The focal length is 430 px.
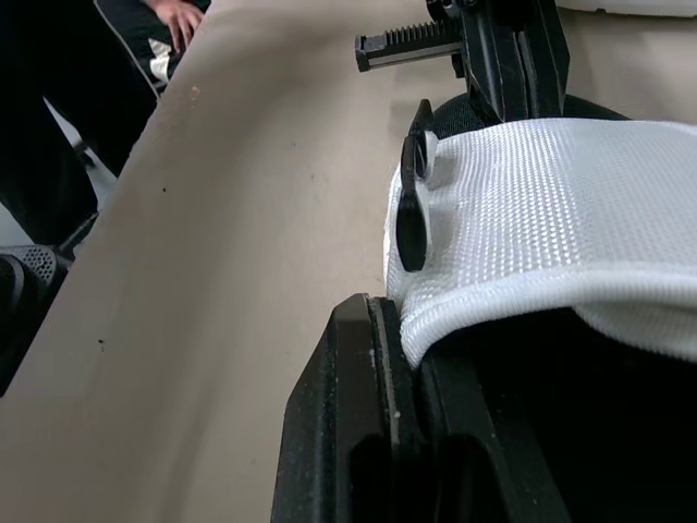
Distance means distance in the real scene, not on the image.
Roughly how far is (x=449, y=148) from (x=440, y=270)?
4.7 cm

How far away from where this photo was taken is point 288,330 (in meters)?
0.116

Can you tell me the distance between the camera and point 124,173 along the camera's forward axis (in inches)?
6.92

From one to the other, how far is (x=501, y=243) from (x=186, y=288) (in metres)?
0.097

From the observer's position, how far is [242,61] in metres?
0.221

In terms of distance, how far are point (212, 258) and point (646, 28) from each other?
0.204m

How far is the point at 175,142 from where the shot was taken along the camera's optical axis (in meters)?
0.184

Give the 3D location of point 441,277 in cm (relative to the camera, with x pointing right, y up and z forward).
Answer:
(1.5, -0.3, 6.9)

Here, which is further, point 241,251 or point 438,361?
point 241,251

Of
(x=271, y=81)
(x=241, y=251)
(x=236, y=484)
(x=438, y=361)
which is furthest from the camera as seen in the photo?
(x=271, y=81)

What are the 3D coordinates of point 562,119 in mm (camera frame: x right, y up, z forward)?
(52, 35, 103)

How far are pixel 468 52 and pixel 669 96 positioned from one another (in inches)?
3.43

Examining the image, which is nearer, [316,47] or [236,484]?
[236,484]

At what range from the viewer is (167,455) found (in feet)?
0.319

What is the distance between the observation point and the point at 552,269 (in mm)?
62

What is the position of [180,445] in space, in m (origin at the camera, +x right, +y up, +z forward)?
(-0.040, -0.043, 0.098)

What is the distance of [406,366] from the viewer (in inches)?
2.43

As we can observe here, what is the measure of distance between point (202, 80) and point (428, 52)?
12.0 cm

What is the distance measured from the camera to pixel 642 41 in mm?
177

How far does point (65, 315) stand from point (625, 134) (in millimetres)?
167

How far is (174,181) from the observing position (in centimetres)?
16.8

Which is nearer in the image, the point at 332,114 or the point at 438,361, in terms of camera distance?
the point at 438,361

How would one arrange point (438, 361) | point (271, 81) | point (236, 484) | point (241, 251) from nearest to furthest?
point (438, 361) → point (236, 484) → point (241, 251) → point (271, 81)
